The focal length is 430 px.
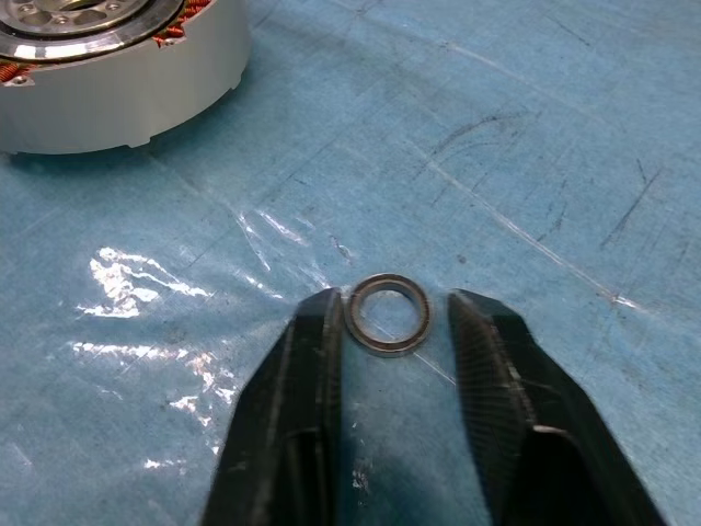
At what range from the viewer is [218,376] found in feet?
0.321

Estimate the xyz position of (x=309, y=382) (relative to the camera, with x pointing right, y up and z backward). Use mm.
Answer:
(-6, -19, -69)

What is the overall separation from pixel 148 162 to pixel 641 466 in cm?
14.7

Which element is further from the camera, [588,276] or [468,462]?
[588,276]

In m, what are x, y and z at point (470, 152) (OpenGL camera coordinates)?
(0.039, 0.035, -0.134)

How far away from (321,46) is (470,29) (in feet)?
0.197

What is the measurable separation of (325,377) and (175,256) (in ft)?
0.209

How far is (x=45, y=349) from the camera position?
0.101 meters

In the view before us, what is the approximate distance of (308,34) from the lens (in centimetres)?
16.5

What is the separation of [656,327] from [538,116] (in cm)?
7.6

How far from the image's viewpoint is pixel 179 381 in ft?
0.320

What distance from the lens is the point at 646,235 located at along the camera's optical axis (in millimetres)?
120

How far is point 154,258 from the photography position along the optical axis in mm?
114

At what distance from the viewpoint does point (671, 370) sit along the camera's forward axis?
0.100 meters

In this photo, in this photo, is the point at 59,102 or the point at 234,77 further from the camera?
the point at 234,77

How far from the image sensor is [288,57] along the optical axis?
0.517 feet

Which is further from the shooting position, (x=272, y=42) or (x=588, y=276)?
(x=272, y=42)

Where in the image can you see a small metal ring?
(388, 316)
